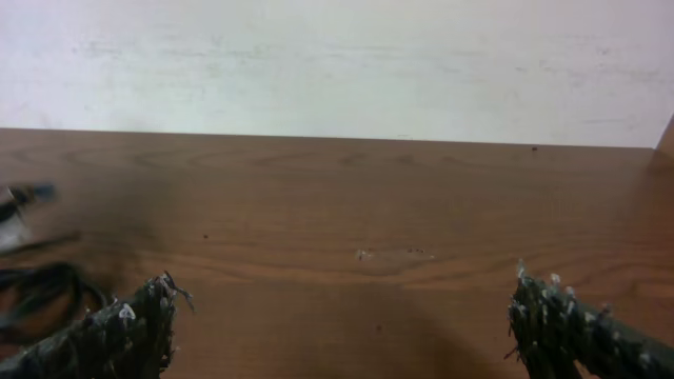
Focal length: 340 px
Input: When you look at this picture and think about how far things are from the camera, which would you say is nearer, the surface at (290,236) or the surface at (607,84)?
Output: the surface at (290,236)
Input: When you look at this picture and think about how far things are from the camera, which would you say is nearer, the surface at (125,86) or the surface at (204,287)?
Output: the surface at (204,287)
Input: When you look at this picture and think about how far things are from the camera, which would you say is nearer, the surface at (182,139) or the surface at (555,344)?
Output: the surface at (555,344)
Input: From this vantage point, how far off is the surface at (411,74)? In centimeters, please. Round it.
Output: 56cm
Input: need distance the surface at (204,287) to the surface at (555,344)
In centimeters, please. Round it.
Output: 30cm
